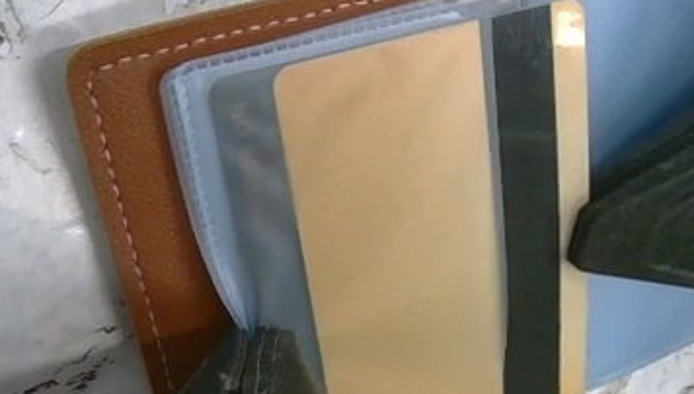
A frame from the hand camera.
How far away from the viewer does the surface at (x=517, y=215) sit?
[a] 15 cm [b] 25 cm
Answer:
[a] 15 cm
How far away from the viewer does the surface at (x=474, y=238) sit?
[a] 9 cm [b] 5 cm [c] 15 cm [d] 3 cm
Answer:
[c] 15 cm
How far away from the viewer does the surface at (x=78, y=55) sit?
[a] 24 cm [b] 12 cm [c] 3 cm [d] 7 cm
Answer:
[b] 12 cm
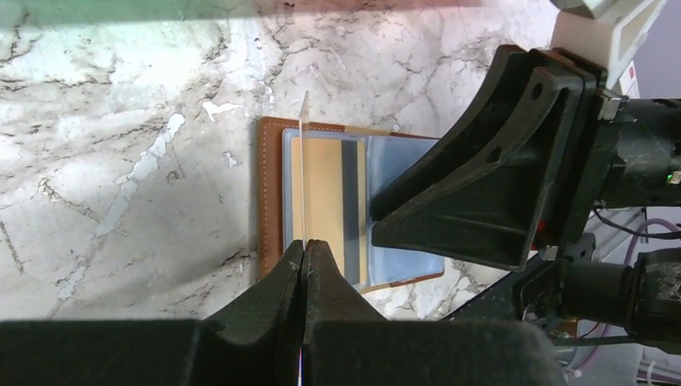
How far away from the viewer does the surface at (x=161, y=110) sit?
[a] 59 cm [b] 18 cm [c] 33 cm [d] 108 cm
Answer:
[b] 18 cm
How far away from the viewer does the surface at (x=56, y=317) sit?
[a] 15 cm [b] 26 cm
Answer:
[a] 15 cm
How far away from the viewer does the surface at (x=144, y=47) sit?
[a] 18 cm [b] 5 cm [c] 34 cm [d] 9 cm
Answer:
[a] 18 cm
